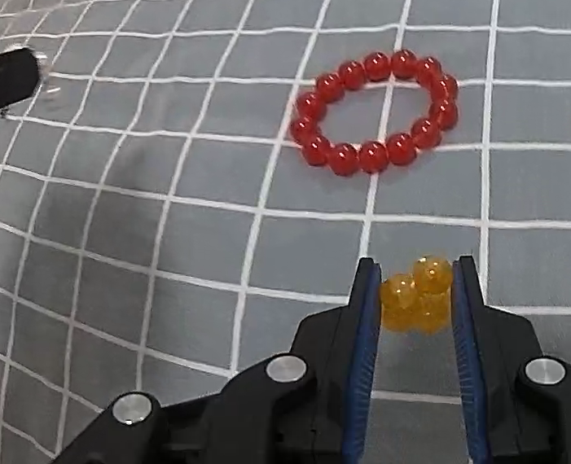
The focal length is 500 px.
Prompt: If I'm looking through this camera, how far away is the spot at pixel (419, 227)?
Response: 207 mm or so.

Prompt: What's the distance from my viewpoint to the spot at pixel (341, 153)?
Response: Approximately 224 mm.

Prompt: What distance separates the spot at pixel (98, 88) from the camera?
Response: I'd estimate 303 mm.

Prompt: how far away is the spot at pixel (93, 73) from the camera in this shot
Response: 311 mm from the camera.

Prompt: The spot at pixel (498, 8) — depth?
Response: 237 mm or so.

